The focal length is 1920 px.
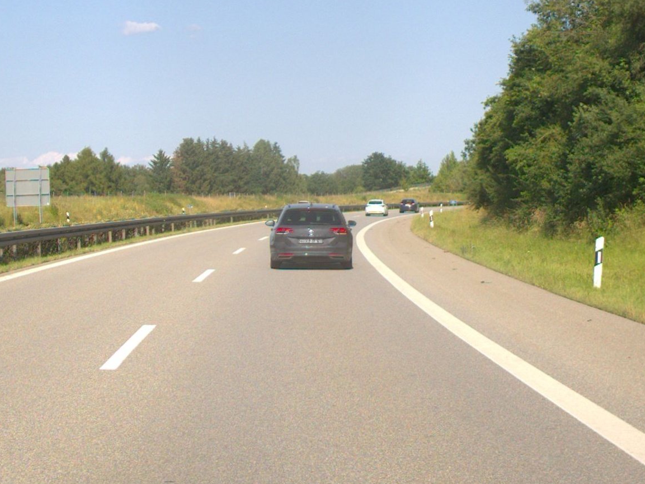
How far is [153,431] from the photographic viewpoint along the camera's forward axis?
40.4 ft

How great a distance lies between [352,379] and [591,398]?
2273 mm

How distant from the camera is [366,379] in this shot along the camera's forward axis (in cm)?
1616

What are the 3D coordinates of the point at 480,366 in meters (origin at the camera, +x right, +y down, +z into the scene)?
(1.44, 1.12, 17.49)

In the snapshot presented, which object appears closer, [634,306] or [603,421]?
[603,421]

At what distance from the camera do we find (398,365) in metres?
17.6

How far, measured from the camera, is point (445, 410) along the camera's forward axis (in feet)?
45.7

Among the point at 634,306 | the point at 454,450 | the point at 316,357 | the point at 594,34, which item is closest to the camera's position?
the point at 454,450

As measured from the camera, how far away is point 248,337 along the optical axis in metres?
20.5

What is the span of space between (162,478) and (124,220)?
51.9 m

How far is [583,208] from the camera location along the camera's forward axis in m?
62.0

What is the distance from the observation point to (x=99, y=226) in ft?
184

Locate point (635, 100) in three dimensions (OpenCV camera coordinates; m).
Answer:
(9.17, -4.11, 56.35)

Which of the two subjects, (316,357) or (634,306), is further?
(634,306)

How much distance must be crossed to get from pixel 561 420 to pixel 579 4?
62.0 metres

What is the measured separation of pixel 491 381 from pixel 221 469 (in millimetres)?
5601

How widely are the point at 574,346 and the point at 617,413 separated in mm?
6031

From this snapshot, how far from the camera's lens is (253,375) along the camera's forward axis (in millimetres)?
16412

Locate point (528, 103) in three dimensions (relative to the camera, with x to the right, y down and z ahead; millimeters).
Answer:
(8170, -5423, 76027)

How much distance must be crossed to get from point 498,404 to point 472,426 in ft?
4.65

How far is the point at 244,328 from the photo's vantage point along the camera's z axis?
2207cm

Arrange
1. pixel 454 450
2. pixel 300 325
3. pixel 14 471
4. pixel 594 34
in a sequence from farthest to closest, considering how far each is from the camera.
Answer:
pixel 594 34 > pixel 300 325 > pixel 454 450 > pixel 14 471
